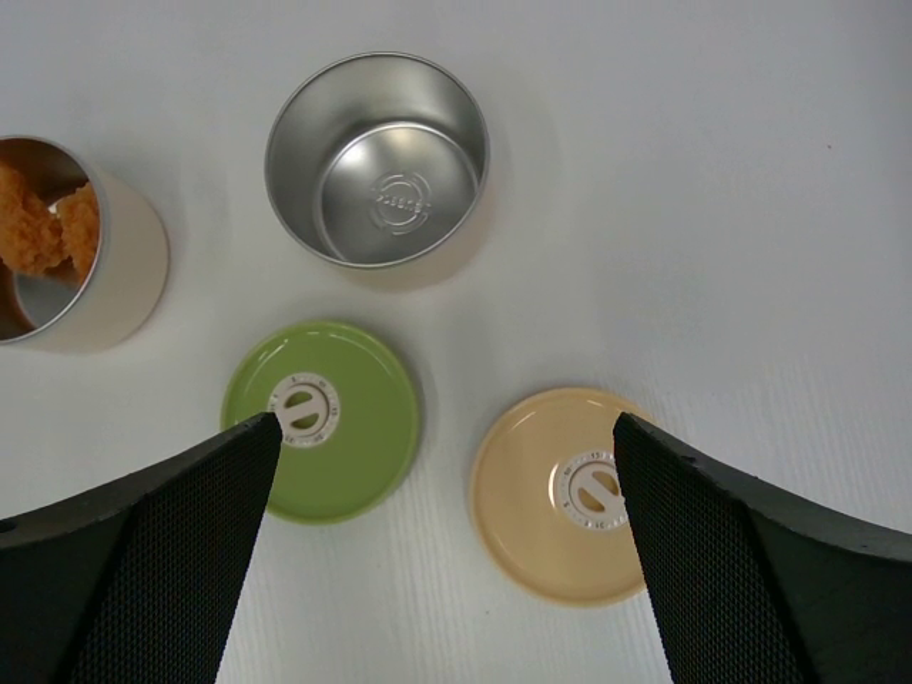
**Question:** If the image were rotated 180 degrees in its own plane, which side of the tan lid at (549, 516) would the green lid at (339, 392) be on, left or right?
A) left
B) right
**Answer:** B)

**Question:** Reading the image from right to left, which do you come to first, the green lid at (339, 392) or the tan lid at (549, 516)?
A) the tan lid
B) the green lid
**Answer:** A)

